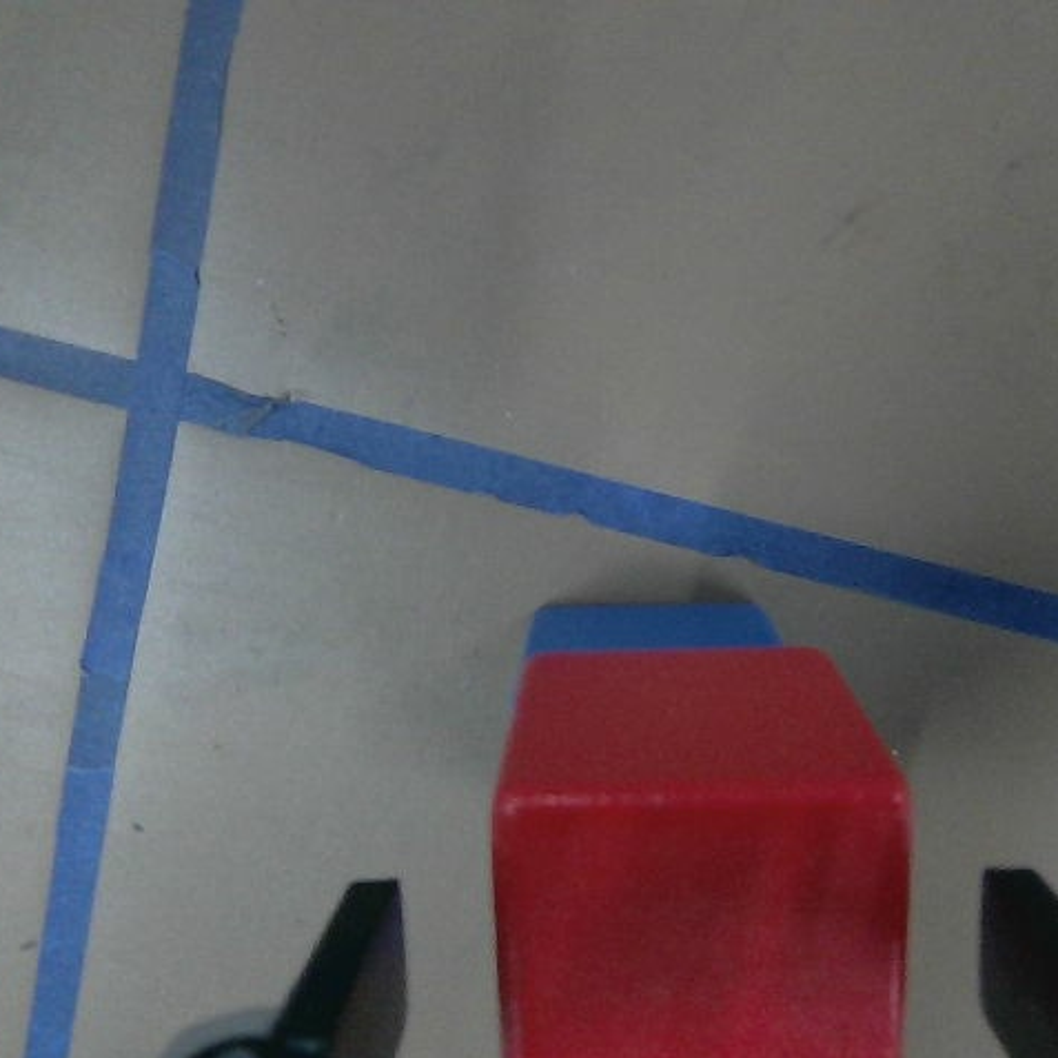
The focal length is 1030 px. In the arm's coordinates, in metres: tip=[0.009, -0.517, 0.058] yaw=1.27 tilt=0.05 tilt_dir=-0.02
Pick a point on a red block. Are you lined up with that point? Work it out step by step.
Red block: pixel (702, 857)
Spot straight below the gripper: (685, 903)
Gap right in the image ≈ -0.001 m
Gap up in the image ≈ 0.025 m
Image right, in the arm's axes = (cos(yaw), sin(yaw)) = (cos(1.27), sin(1.27)) = (0.296, 0.955)
Image up, in the arm's axes = (-sin(yaw), cos(yaw)) = (-0.955, 0.296)
Move = gap right × image right + gap up × image up = -0.001 × (0.296, 0.955) + 0.025 × (-0.955, 0.296) = (-0.024, 0.006) m
Target = tip + move = (0.009, -0.517) + (-0.024, 0.006) = (-0.015, -0.511) m
Distance to move = √((-0.024)² + 0.006²) = 0.025 m
Lined up (within 0.02 m)? 0.025 ≥ 0.02, so no
